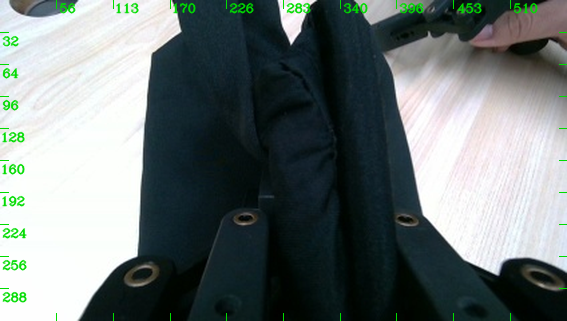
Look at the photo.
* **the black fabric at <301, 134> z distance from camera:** 3.3 inches
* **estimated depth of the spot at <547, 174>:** 7.7 inches
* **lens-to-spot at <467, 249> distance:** 6.7 inches
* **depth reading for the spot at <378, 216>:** 2.8 inches
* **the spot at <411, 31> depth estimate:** 8.1 inches
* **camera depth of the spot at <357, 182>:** 2.9 inches
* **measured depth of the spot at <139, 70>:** 8.1 inches
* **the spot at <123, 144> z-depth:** 7.0 inches
